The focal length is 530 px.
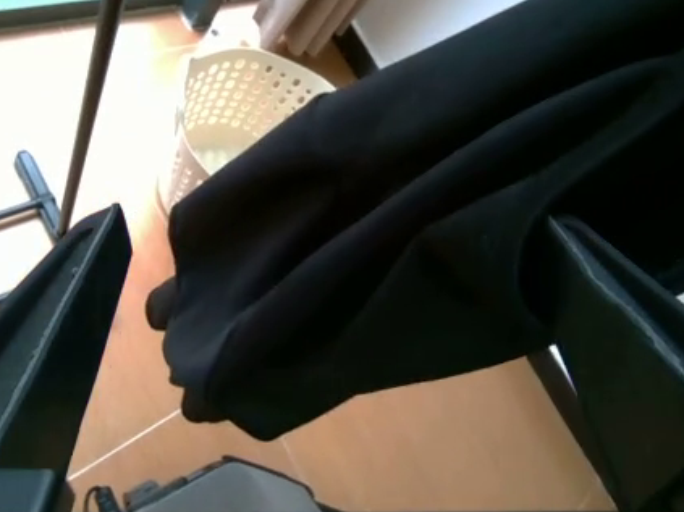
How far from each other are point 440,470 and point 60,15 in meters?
1.475

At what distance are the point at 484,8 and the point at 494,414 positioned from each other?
3.552ft

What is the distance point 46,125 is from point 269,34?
66.5 cm

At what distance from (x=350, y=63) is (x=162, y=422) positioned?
1.210 meters

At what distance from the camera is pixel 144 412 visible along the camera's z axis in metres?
1.024

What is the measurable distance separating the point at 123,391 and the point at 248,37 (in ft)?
3.453

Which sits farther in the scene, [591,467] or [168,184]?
[591,467]

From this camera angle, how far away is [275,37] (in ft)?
4.815

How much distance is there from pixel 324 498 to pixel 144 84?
1093 mm

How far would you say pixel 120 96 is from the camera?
4.097 feet

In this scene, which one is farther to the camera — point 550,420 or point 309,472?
point 550,420

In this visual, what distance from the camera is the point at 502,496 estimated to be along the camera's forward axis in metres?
1.427

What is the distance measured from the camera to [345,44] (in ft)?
5.448

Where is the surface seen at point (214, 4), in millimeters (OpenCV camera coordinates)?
(-346, -683, 1375)

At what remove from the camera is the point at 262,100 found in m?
1.205

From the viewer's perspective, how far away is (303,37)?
1.488 metres

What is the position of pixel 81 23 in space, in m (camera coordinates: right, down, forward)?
(-0.662, -0.594, 1.260)

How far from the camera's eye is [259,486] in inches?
32.78

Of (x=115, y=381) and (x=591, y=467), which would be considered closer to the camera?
(x=115, y=381)

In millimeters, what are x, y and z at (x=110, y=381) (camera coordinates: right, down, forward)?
(-458, 250, 1005)

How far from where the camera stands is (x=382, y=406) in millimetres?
1347
